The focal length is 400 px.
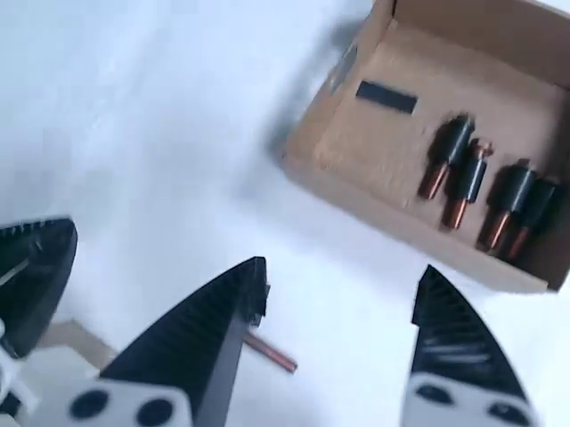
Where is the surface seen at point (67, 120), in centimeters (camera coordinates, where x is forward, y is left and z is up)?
(35.1, 19.6, 8.1)

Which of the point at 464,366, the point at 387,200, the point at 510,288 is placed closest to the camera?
the point at 464,366

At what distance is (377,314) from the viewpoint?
30.0 centimetres

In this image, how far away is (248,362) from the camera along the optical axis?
11.85 inches

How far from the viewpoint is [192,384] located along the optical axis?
80 mm

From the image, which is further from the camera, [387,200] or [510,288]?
[387,200]

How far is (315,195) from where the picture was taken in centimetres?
32.0

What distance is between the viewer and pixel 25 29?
0.37m

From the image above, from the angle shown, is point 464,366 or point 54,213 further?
point 54,213

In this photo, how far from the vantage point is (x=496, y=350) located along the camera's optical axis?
0.295 feet

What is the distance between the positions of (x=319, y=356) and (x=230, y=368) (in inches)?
8.33

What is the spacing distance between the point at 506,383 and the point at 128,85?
0.36 m

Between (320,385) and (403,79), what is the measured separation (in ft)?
0.82

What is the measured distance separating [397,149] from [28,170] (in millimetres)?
311

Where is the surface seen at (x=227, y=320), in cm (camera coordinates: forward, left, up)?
(10.3, 1.7, -2.7)

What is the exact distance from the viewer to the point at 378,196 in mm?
315

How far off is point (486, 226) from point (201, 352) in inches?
10.60

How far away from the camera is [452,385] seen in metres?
0.08

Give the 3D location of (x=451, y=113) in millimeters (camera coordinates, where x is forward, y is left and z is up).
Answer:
(322, -127, 80)

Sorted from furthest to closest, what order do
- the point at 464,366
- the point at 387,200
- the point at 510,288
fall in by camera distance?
the point at 387,200 > the point at 510,288 > the point at 464,366

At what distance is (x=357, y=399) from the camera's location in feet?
0.95
